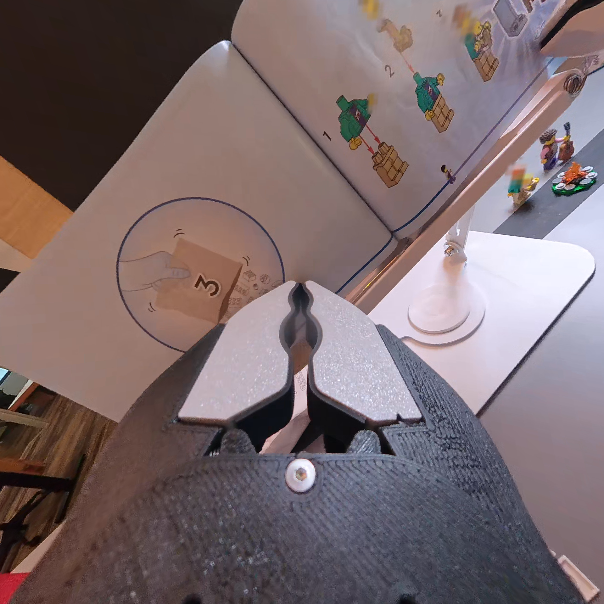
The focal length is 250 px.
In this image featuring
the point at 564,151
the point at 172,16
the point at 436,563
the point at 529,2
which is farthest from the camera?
the point at 564,151

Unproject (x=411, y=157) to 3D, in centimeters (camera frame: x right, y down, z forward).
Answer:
(5.4, -7.2, 12.5)

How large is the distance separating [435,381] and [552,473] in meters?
0.186

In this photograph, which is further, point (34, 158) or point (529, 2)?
point (529, 2)

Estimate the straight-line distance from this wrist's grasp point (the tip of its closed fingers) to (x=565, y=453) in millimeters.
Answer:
214

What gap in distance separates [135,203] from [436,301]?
0.284m

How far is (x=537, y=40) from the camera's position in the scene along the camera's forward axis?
0.137 meters

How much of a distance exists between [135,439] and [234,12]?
163 millimetres

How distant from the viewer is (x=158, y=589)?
0.122 feet

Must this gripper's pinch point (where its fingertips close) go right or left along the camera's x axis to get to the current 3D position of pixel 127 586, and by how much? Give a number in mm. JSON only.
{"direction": "left", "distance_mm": 25}

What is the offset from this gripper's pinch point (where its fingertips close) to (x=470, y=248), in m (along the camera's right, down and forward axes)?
(0.199, -0.054, 0.155)

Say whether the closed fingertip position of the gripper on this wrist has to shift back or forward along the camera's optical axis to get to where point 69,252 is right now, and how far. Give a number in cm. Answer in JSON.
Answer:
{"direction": "back", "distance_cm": 3.1}

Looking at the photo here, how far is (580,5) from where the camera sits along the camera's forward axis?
12.1 centimetres

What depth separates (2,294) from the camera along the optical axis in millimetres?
113

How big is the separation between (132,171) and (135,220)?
0.065ft

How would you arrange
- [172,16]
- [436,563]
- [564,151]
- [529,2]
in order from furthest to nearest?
[564,151]
[529,2]
[172,16]
[436,563]

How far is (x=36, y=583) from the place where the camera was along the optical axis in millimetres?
40

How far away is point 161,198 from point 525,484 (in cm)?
28.5

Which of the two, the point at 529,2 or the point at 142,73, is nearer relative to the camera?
the point at 142,73

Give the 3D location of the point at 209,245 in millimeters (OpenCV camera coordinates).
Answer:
(-44, -27, 120)

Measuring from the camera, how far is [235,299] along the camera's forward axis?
12.9 cm

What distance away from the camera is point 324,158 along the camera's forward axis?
121mm

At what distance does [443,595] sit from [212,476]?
0.135 ft

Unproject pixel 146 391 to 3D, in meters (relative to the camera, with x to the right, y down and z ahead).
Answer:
(-0.043, 0.025, 0.070)

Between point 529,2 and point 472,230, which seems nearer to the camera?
point 529,2

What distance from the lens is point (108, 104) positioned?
108mm

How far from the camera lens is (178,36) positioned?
10.6cm
